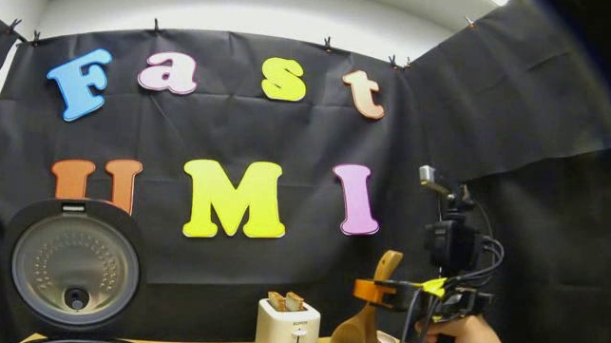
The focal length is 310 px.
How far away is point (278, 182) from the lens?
1023 millimetres

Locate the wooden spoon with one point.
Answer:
(353, 340)

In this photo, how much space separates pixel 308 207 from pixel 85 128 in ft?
2.686

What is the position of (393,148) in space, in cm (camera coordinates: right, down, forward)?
(35.8, -11.4, 118.3)

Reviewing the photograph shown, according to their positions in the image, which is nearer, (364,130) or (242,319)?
(242,319)

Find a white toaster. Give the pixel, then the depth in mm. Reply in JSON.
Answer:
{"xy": [288, 331], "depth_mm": 554}

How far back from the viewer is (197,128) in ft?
3.184

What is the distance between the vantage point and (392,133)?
119.8 centimetres

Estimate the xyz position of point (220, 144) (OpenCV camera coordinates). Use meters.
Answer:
(-0.274, -0.104, 0.982)

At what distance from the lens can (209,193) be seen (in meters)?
0.915

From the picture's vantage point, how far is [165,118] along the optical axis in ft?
3.082

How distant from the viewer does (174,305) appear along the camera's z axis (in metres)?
0.760

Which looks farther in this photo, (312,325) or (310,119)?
(310,119)

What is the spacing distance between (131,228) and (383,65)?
53.41 inches

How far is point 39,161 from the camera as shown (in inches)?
28.01

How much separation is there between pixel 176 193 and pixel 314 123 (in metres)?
0.582

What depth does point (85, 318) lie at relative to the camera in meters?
0.299

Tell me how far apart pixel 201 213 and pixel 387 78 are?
1054 millimetres

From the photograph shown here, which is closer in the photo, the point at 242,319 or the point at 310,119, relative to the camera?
the point at 242,319
